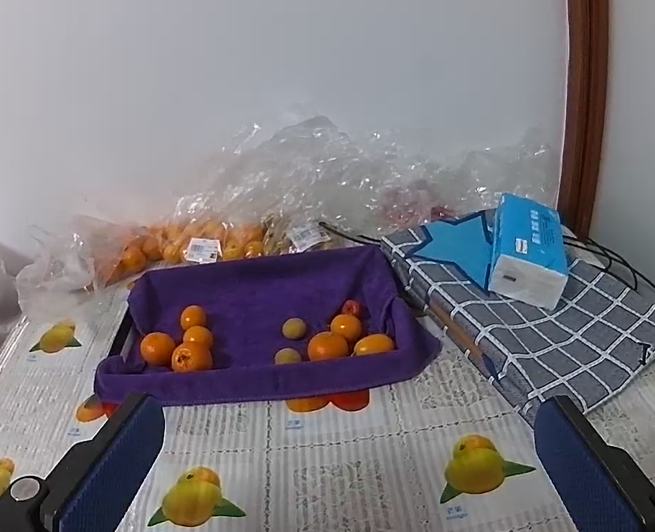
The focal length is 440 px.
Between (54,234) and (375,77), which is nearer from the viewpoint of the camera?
(54,234)

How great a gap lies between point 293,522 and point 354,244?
0.392 metres

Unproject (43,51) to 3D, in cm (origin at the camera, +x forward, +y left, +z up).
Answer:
(55.5, 47.4, 35.4)

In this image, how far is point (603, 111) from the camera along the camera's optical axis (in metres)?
0.607

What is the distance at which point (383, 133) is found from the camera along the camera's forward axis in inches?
26.90

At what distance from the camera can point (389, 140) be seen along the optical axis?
682 mm

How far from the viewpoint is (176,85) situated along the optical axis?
620 mm

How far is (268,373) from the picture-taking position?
41.2 cm

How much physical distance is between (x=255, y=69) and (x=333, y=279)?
341 mm

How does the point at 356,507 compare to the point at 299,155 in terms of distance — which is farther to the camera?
the point at 299,155

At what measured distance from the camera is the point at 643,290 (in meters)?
0.536

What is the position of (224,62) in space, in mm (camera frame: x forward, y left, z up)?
(608, 159, 308)

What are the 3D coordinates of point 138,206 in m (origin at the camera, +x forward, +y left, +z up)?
(0.715, 0.330, 0.104)

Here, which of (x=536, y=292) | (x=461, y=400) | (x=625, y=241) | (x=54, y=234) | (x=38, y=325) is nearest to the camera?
(x=461, y=400)

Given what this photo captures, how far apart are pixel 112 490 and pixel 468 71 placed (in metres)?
0.715

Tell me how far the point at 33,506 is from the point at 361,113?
67.7 centimetres

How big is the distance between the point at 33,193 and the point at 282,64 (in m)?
0.511

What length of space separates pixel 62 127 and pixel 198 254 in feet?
1.118

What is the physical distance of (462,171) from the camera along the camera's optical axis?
0.691 meters

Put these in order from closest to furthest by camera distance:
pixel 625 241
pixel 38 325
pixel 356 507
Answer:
pixel 356 507, pixel 38 325, pixel 625 241

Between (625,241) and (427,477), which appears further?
(625,241)

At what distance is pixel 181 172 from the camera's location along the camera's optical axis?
692mm

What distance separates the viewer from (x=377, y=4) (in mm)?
576
